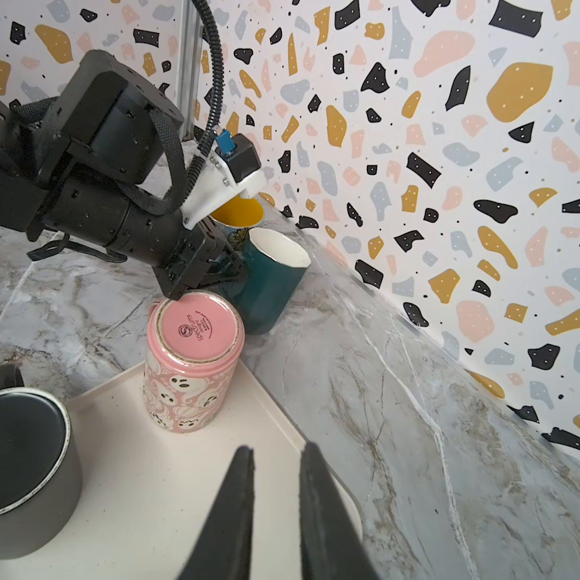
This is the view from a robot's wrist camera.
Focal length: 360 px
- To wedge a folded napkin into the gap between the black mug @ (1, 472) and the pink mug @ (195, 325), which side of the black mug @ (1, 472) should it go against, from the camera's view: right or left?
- Right.
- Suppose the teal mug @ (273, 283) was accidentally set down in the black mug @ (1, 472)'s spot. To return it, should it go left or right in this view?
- Right.
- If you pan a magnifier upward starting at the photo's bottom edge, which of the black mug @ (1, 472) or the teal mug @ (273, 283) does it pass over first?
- The black mug.
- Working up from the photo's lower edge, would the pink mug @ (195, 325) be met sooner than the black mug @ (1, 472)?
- No.
